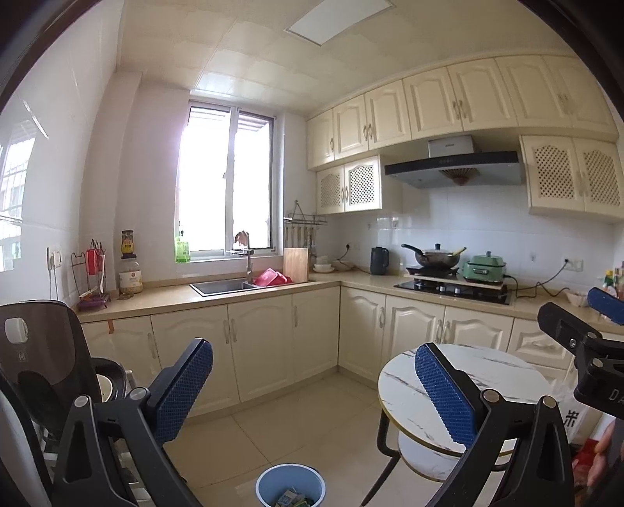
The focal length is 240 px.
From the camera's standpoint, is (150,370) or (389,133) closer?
(150,370)

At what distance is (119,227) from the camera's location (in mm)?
1387

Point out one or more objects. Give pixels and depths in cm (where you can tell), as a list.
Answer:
- round marble table (506, 376): 43.0 cm
- dark appliance (43, 363)
- light blue bucket (291, 484)

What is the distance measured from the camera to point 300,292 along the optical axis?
1731 millimetres

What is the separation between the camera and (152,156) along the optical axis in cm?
150.0

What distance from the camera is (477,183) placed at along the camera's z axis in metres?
1.480

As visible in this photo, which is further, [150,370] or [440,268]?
[440,268]

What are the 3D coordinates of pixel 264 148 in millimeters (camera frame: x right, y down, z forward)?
(-491, -1189, 2250)

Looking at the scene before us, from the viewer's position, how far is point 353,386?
1756 millimetres

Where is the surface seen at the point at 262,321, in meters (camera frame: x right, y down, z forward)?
(-0.325, 0.336, 1.549)

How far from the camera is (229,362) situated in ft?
4.626

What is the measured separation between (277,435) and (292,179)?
2.148 meters

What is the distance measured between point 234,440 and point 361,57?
265.0 cm

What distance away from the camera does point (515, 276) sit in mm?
1353

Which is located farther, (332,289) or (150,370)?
(332,289)

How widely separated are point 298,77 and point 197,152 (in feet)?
3.526

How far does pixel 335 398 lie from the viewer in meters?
1.606

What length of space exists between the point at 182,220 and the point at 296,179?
1165 mm
